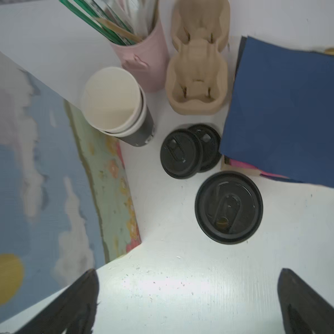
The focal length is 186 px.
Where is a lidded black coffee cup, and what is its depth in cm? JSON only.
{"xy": [229, 207], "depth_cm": 23.5}
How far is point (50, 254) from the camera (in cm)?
16.3
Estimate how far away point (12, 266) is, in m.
0.13
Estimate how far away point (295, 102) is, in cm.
30.5
